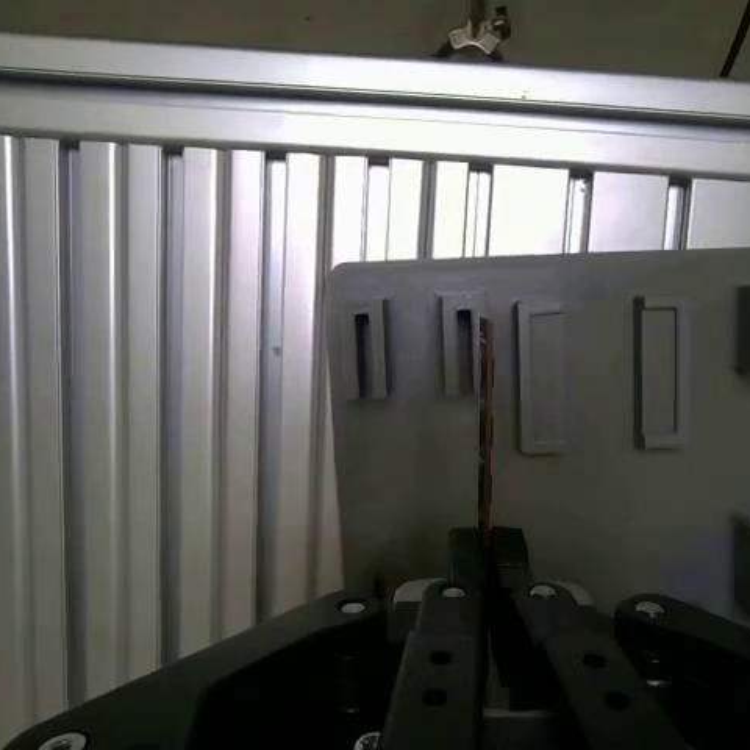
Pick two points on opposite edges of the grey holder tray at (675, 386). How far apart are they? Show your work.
True size ≈ 14.1 cm
Edge pixels: (614, 253), (614, 602)
Apparent size = 602 - 253 = 349 px
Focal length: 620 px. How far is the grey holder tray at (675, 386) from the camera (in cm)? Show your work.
Distance from the camera = focal length * true size / apparent size = 620 * 14.1 / 349 = 25.0 cm
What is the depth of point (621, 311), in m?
0.238
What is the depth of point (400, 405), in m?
0.240
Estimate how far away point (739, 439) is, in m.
0.246
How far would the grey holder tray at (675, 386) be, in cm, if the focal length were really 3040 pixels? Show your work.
Distance from the camera = focal length * true size / apparent size = 3040 * 14.1 / 349 = 122.8 cm
